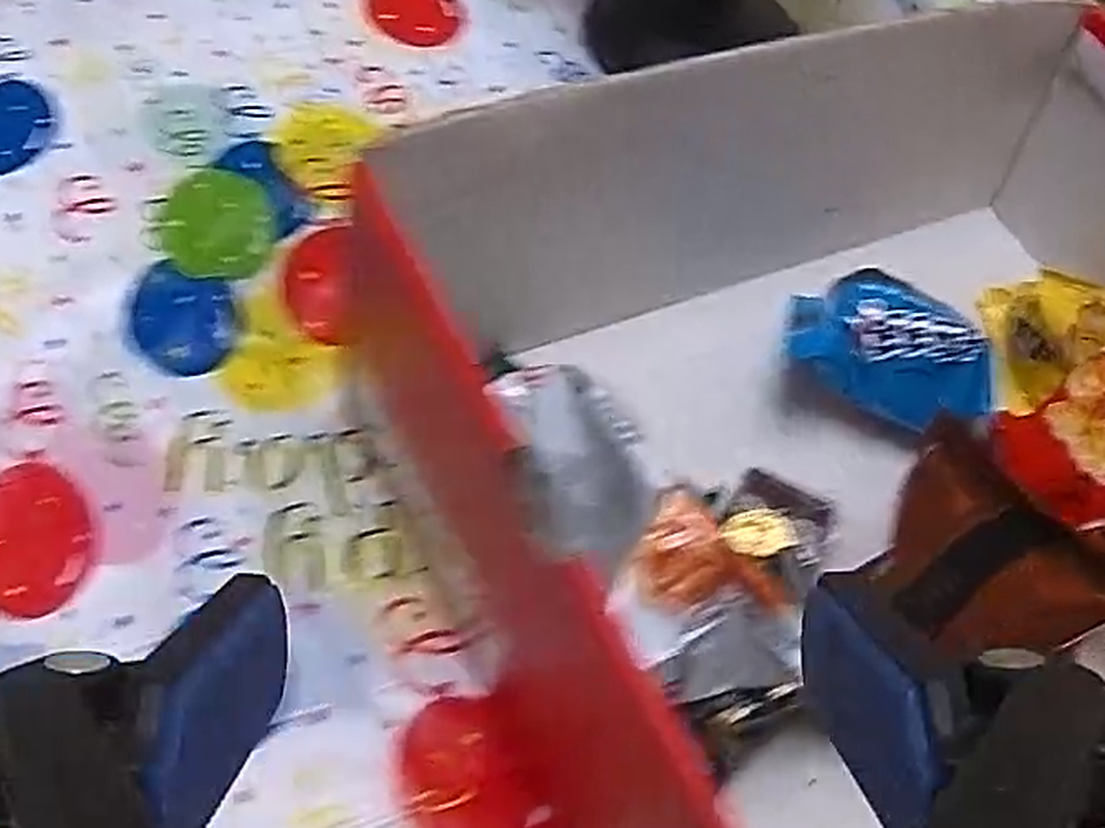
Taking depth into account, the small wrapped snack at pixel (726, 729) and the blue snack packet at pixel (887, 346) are 13.7 cm apart.
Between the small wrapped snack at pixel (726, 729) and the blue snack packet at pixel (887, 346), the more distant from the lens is the blue snack packet.
